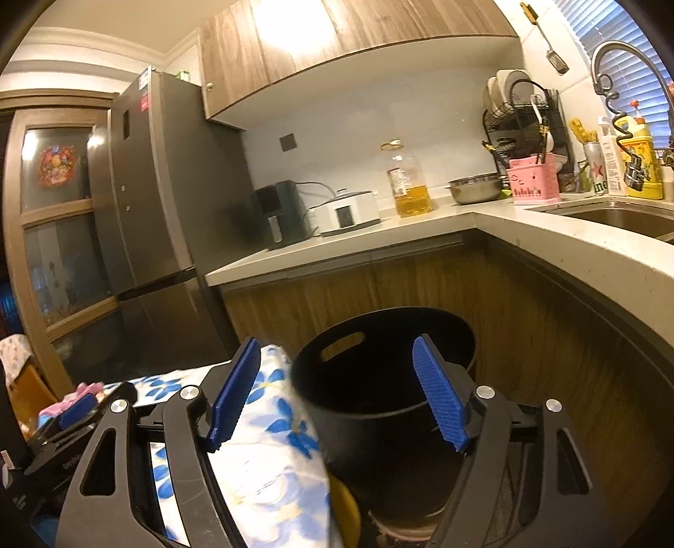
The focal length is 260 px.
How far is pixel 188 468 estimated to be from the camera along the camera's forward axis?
44 millimetres

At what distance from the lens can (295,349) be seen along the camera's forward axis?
0.957 m

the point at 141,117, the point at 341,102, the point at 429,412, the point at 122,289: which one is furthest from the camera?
the point at 341,102

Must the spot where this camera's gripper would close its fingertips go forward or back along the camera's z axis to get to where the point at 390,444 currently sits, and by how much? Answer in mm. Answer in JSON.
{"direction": "forward", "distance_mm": 67}

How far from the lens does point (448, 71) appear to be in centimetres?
95.3

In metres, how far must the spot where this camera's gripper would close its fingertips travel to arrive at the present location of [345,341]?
0.282

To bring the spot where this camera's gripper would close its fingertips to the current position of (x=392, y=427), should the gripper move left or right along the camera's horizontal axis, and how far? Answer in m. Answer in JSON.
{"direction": "right", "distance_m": 0.047}

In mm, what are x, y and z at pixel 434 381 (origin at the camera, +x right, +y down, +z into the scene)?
(38, 40, 88)

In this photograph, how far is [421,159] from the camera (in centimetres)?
114.9

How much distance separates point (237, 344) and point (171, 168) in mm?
781

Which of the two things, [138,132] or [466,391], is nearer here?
[466,391]

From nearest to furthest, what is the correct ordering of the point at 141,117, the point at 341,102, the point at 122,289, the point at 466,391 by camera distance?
the point at 466,391
the point at 141,117
the point at 122,289
the point at 341,102

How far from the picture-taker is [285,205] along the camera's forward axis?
116.7cm

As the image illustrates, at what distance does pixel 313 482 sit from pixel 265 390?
20.5 centimetres

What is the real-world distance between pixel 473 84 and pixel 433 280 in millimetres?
1110

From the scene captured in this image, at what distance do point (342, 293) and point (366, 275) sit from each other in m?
0.101

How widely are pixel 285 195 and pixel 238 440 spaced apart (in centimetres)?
107.6

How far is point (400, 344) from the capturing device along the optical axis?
0.394 meters

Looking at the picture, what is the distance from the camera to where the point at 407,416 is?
18.5 centimetres

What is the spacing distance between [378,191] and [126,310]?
1452 millimetres

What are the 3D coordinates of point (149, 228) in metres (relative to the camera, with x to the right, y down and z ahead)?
(-0.726, -0.185, 0.818)

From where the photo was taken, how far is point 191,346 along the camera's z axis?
0.934 meters

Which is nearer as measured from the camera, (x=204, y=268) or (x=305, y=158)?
(x=204, y=268)

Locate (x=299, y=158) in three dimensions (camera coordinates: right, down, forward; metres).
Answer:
(-0.195, -0.630, 1.294)

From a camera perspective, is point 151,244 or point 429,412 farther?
point 151,244

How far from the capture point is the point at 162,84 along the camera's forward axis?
2.324 ft

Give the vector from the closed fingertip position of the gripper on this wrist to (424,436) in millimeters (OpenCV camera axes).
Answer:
(81, 112, 68)
